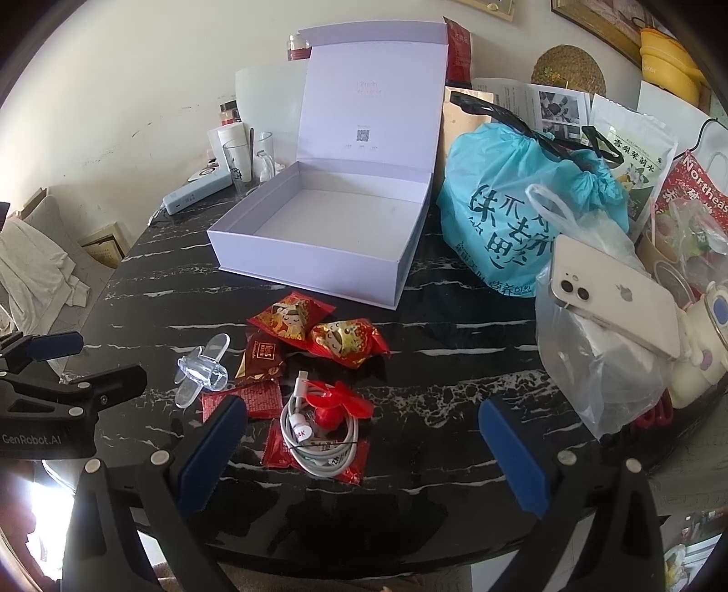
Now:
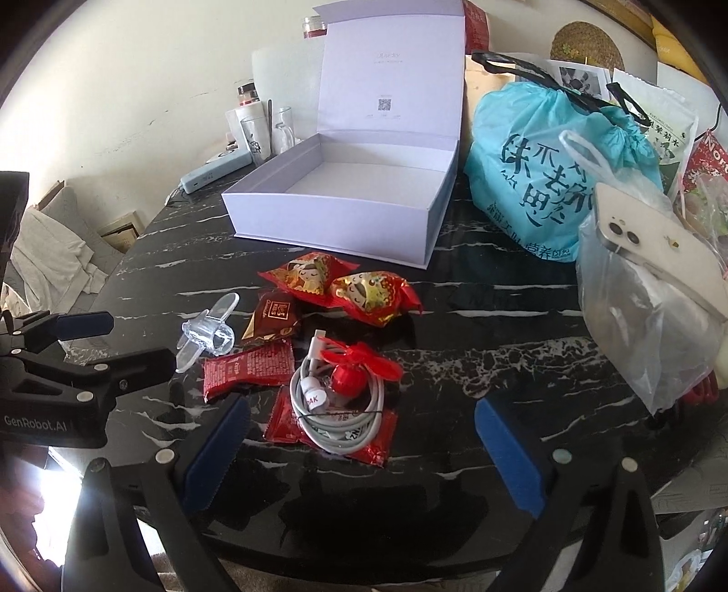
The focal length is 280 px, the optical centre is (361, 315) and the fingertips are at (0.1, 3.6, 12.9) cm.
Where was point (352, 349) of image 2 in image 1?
[331, 390]
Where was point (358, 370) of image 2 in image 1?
[337, 407]
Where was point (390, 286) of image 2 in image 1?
[363, 334]
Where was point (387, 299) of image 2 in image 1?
[360, 345]
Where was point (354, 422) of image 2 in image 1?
[335, 451]
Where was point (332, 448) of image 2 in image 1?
[317, 472]
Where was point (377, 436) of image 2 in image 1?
[354, 461]
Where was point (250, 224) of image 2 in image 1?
[233, 262]
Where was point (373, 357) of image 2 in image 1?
[349, 397]
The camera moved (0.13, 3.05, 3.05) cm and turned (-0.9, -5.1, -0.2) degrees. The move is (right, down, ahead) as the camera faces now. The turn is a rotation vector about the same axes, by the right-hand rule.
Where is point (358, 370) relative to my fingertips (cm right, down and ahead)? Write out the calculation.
In image 1: (337, 407)
Lens distortion: too large to triangulate
Estimated depth ≈ 16.0 cm
Right of the camera = (x - centre x) * depth / focal length = (358 - 361) * 16.0 / 280 = -0.2 cm
Down from the camera = (y - centre y) * depth / focal length = (370 - 315) * 16.0 / 280 = 3.1 cm
From the fingertips = (right, down, depth) - fingertips = (-0.2, 3.1, 16.0) - (0.1, 3.6, 12.9) = (-0.3, -0.5, 3.1) cm
If I closed now, would that point be between the fingertips? no
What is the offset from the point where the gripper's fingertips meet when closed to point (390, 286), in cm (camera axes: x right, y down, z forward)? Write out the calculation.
In image 1: (363, 334)
Lens distortion: small
Corrected for the turn = (363, 334) rotated by (0.9, 5.1, 0.2) degrees = (388, 330)
Parallax in y = 330 - 286 = 44 px
Pixels from centre = 330 - 315 = 15 px
Depth = (focal length * move down - pixels from centre * move ahead) / parallax = (280 * 3.05 - 15 * 3.05) / 44 = (854 - 45.75) / 44 = 808.25 / 44 = 18.4 cm
Right of the camera = (x - centre x) * depth / focal length = (390 - 361) * 18.4 / 280 = 1.9 cm
Down from the camera = (y - centre y) * depth / focal length = (286 - 315) * 18.4 / 280 = -1.9 cm
From the fingertips = (right, down, depth) - fingertips = (1.9, -1.9, 18.4) - (0.1, 3.6, 12.9) = (1.8, -5.5, 5.5) cm
If I closed now, would that point be between the fingertips? no
